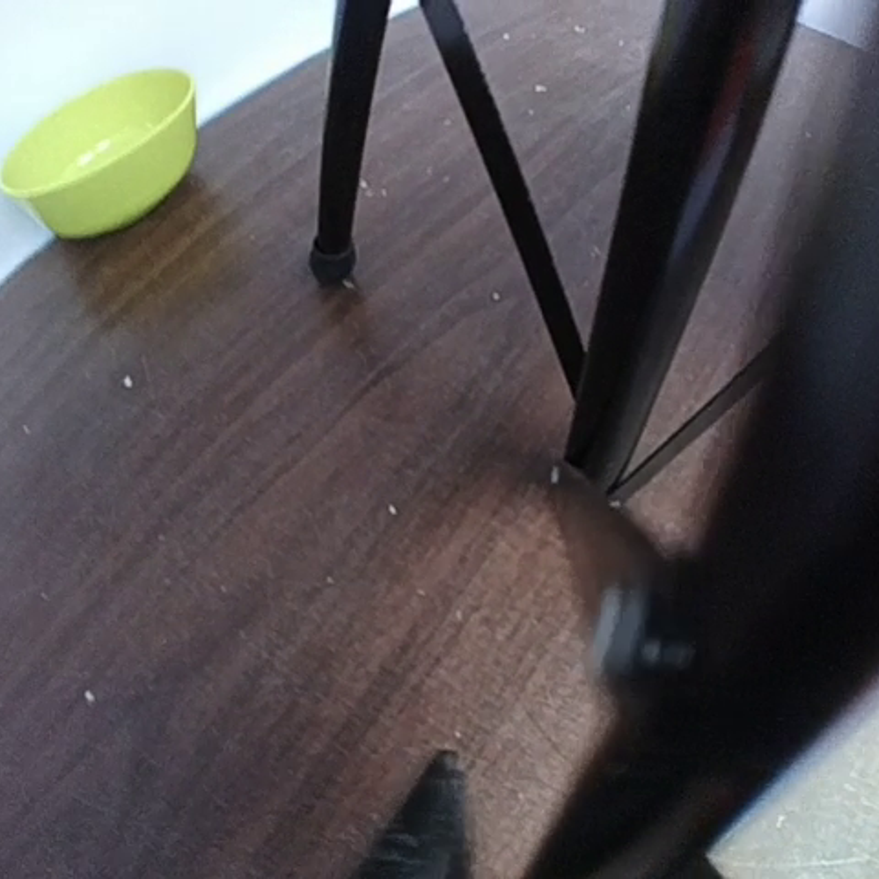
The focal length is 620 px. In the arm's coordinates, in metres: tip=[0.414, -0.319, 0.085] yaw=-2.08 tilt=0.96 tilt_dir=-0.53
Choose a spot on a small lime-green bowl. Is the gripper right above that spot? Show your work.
Small lime-green bowl: pixel (75, 196)
Where the gripper would land: (523, 782)
Gap right in the image ≈ -0.205 m
Gap up in the image ≈ 0.201 m
Image right, in the arm's axes = (cos(yaw), sin(yaw)) = (cos(-2.08), sin(-2.08)) = (-0.487, -0.873)
Image up, in the arm's axes = (-sin(yaw), cos(yaw)) = (0.873, -0.487)
Move = gap right × image right + gap up × image up = -0.205 × (-0.487, -0.873) + 0.201 × (0.873, -0.487) = (0.275, 0.081) m
New position = tip + move = (0.414, -0.319) + (0.275, 0.081) = (0.689, -0.238) m
Distance to move = √(0.275² + 0.081²) = 0.287 m
Lined up (within 0.02 m)? 0.287 ≥ 0.02, so no
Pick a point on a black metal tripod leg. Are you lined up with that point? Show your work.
Black metal tripod leg: pixel (359, 26)
Where the gripper would land: (523, 782)
Gap right in the image ≈ -0.051 m
Gap up in the image ≈ 0.166 m
Image right, in the arm's axes = (cos(yaw), sin(yaw)) = (cos(-2.08), sin(-2.08)) = (-0.487, -0.873)
Image up, in the arm's axes = (-sin(yaw), cos(yaw)) = (0.873, -0.487)
Move = gap right × image right + gap up × image up = -0.051 × (-0.487, -0.873) + 0.166 × (0.873, -0.487) = (0.170, -0.036) m
New position = tip + move = (0.414, -0.319) + (0.170, -0.036) = (0.584, -0.355) m
Distance to move = √(0.170² + (-0.036)²) = 0.174 m
Lined up (within 0.02 m)? 0.174 ≥ 0.02, so no
